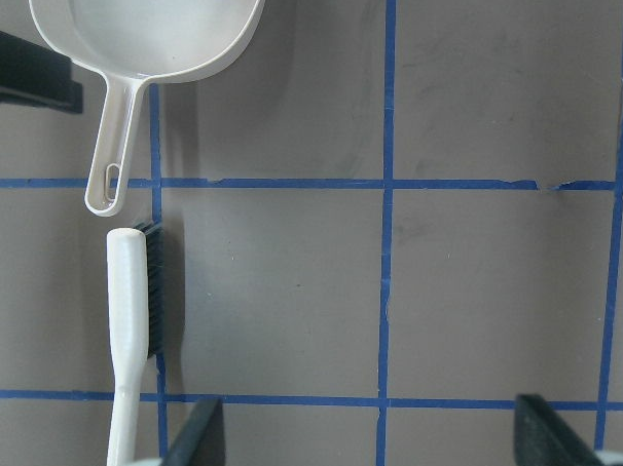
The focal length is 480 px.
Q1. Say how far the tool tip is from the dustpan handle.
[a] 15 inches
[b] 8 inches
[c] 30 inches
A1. [a] 15 inches

